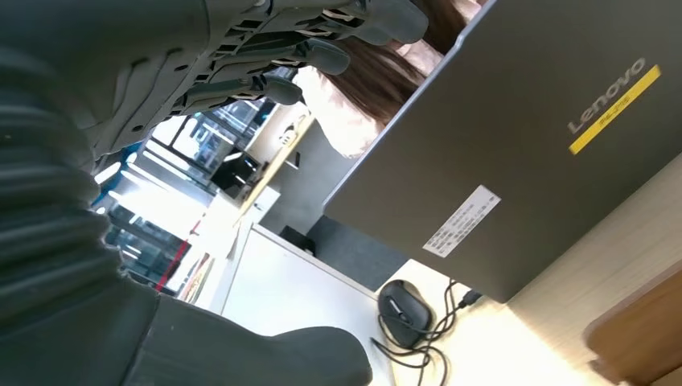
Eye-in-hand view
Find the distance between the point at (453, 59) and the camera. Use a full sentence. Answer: Measured from the camera, the point at (453, 59) is 7.6 inches away.
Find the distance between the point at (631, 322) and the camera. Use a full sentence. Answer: Measured from the camera, the point at (631, 322) is 6.0 inches away.
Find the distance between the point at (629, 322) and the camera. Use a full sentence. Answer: Measured from the camera, the point at (629, 322) is 6.0 inches away.
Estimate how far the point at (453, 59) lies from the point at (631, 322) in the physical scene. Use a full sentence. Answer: The actual distance between the point at (631, 322) and the point at (453, 59) is close to 6.0 inches.
